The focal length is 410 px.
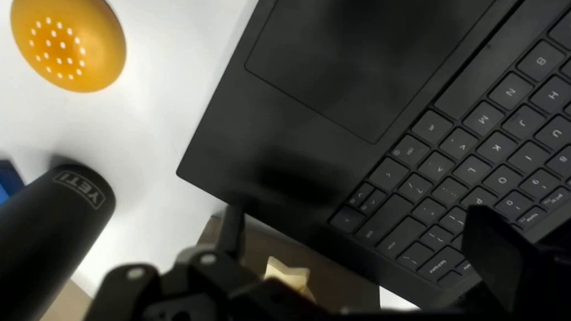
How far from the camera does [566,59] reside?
202 mm

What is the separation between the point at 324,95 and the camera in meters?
0.23

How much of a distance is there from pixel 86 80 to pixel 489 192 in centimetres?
25.3

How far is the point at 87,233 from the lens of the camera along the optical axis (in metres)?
0.28

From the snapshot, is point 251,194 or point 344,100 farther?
point 251,194

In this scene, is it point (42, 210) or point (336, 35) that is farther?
point (42, 210)

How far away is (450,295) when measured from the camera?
11.71 inches

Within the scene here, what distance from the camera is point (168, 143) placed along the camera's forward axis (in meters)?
0.28

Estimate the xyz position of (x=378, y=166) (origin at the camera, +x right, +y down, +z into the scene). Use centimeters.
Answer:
(5.7, 0.4, 24.9)

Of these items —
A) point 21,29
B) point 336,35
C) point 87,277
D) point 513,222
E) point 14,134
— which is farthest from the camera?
point 87,277

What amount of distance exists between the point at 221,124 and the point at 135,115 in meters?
0.06

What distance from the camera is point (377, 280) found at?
0.989 ft

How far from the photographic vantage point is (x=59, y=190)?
0.28 metres

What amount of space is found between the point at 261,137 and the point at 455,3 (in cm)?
12.6

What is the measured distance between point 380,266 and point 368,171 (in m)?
0.08

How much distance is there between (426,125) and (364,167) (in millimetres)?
44

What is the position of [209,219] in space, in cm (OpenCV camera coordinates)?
(-5.8, 4.5, 30.6)

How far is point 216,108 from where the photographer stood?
0.25 meters

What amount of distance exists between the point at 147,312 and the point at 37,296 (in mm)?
180

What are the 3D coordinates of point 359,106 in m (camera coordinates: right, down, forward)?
(0.042, -0.030, 0.231)

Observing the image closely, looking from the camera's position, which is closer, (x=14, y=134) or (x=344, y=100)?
(x=344, y=100)

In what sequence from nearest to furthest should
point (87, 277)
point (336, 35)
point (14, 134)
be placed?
1. point (336, 35)
2. point (14, 134)
3. point (87, 277)

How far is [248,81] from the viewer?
9.28 inches
